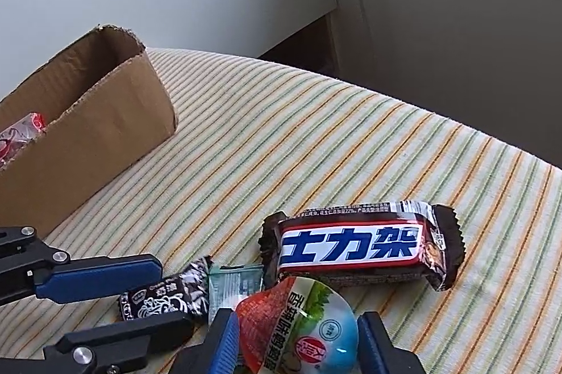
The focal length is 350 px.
Question: wondering how long the brown chocolate bar at pixel (x=397, y=240) is
A) 17 cm B) 8 cm C) 4 cm D) 34 cm
Answer: B) 8 cm

Question: 1 cm of clearance, enough for the brown chocolate bar at pixel (x=397, y=240)?
A) No B) Yes
Answer: A) No

Question: The cardboard box is how far from the camera?
A) 32 cm B) 115 cm C) 17 cm D) 60 cm
Answer: C) 17 cm

Question: dist the cardboard box at pixel (x=103, y=101) to the brown chocolate bar at pixel (x=397, y=240)?
A) 9 cm B) 31 cm C) 17 cm D) 56 cm
Answer: C) 17 cm

